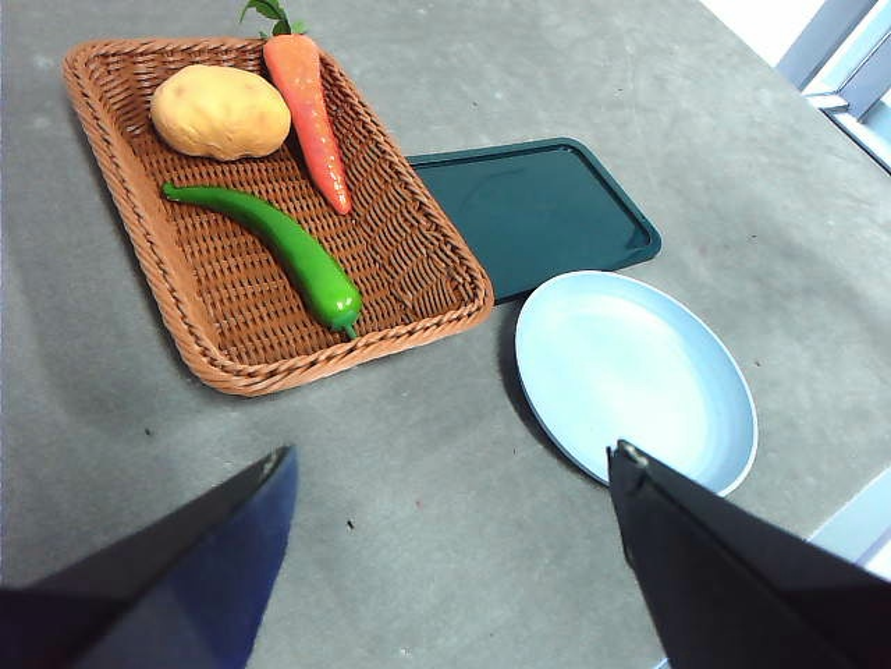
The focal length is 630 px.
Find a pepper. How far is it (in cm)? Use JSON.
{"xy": [279, 244], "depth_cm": 41.1}
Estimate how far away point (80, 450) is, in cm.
33.1
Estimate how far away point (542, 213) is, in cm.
57.2
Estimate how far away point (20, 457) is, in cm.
31.9
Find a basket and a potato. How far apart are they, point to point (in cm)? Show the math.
Basket: pixel (209, 356), depth ≈ 31.8 cm
Potato: pixel (220, 113), depth ≈ 42.5 cm
Gap across the image ≈ 16.2 cm
Depth gap = 42.5 - 31.8 = 10.7 cm
Distance = √(gap across the image² + depth gap²) = √(16.2² + 10.7²) = 19.4 cm
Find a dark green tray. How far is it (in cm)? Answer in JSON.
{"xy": [536, 209], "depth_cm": 57.2}
